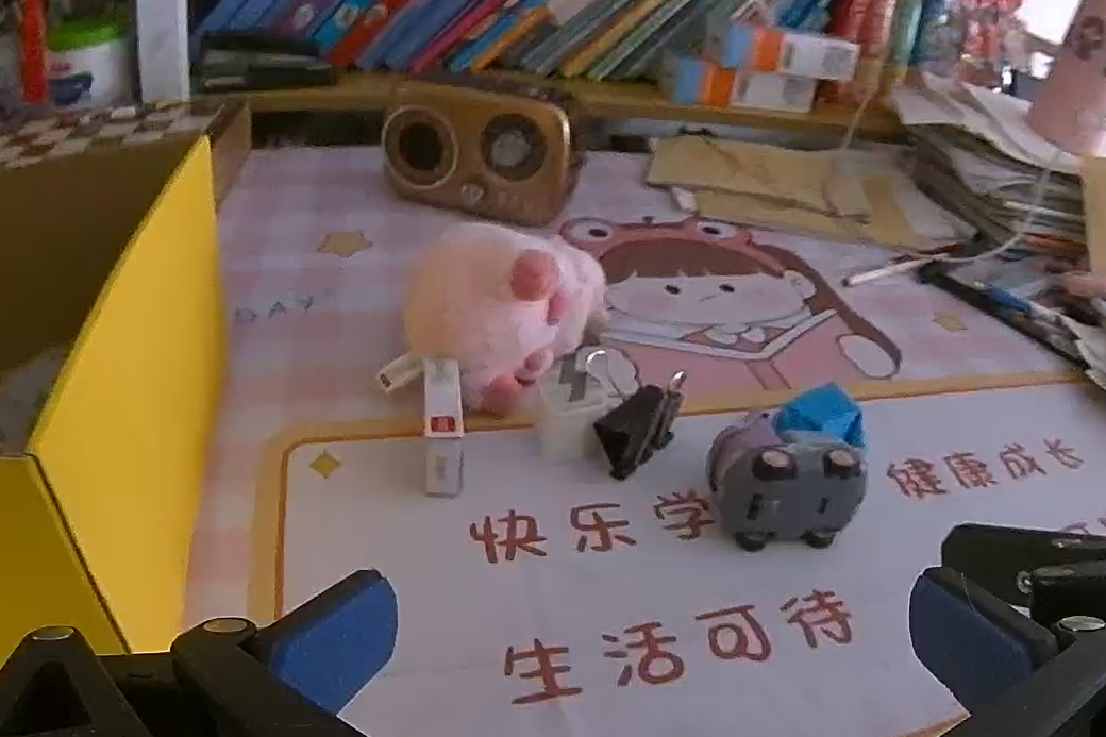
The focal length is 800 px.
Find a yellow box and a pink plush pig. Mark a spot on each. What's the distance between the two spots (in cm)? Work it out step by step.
Yellow box: pixel (23, 516), depth ≈ 14.3 cm
Pink plush pig: pixel (496, 300), depth ≈ 33.5 cm
Offset across the image ≈ 10.6 cm
Depth offset = 33.5 − 14.3 = 19.2 cm
Total distance = √(offset across the image² + depth offset²) = √(10.6² + 19.2²) = 21.9 cm
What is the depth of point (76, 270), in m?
0.304
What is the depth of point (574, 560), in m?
0.302
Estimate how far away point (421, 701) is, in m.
0.239
